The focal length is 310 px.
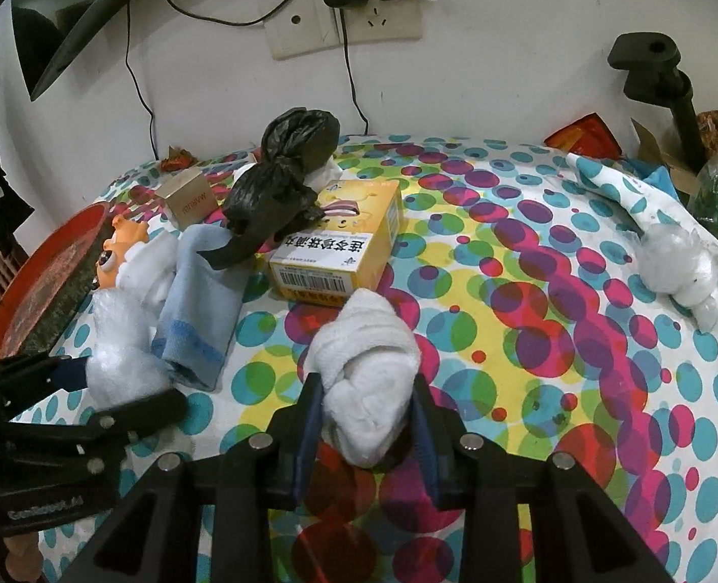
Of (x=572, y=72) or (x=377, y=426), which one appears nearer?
(x=377, y=426)

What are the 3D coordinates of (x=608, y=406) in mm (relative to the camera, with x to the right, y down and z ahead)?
(114, 52, 101)

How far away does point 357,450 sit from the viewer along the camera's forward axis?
95 millimetres

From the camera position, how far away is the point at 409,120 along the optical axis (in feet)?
1.02

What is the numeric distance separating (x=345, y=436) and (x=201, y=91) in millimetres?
461

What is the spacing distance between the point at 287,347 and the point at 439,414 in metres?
0.09

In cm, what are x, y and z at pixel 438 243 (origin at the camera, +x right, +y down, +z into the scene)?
(5.0, -3.0, 19.1)

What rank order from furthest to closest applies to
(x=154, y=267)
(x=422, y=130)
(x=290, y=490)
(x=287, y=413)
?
(x=422, y=130), (x=154, y=267), (x=287, y=413), (x=290, y=490)

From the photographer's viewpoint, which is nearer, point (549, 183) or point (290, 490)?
point (290, 490)

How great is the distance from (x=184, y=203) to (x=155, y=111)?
0.979ft

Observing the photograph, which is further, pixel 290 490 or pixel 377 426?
pixel 377 426

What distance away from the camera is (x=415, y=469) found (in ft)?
0.35

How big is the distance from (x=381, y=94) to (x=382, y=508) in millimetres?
362

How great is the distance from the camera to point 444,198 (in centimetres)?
22.4

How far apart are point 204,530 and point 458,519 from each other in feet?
0.36

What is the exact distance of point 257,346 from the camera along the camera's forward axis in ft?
0.53

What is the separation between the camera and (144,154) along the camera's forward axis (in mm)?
440

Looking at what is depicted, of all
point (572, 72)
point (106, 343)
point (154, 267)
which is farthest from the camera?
point (572, 72)

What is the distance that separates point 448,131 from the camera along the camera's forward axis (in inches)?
12.04

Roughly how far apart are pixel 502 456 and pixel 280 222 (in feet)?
0.45

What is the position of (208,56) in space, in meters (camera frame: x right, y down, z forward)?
(-0.198, -0.311, 0.286)

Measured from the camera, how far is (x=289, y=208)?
6.05 inches

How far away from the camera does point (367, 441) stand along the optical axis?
0.09 meters
